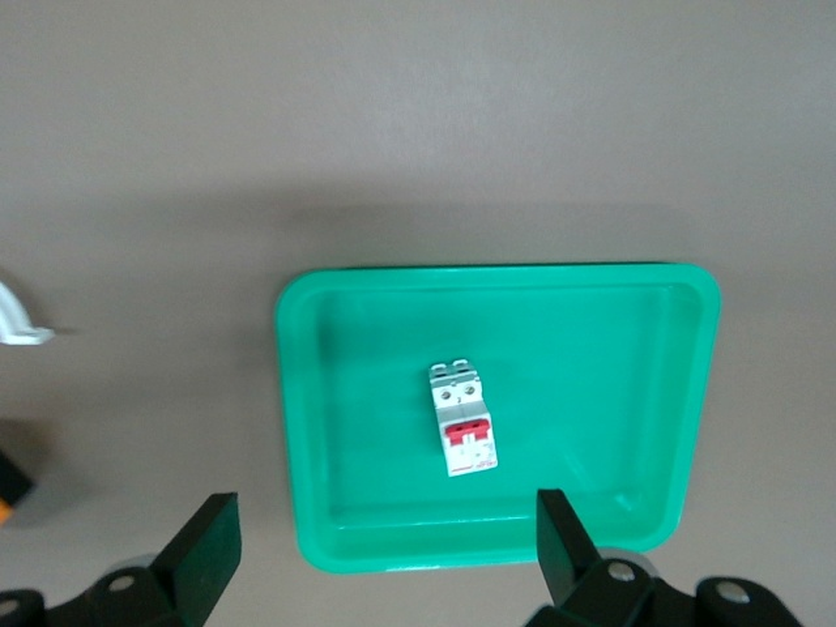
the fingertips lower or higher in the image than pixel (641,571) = higher
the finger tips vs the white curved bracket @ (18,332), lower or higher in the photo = lower
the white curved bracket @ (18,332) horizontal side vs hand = left
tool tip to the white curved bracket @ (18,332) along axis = 20.0 centimeters
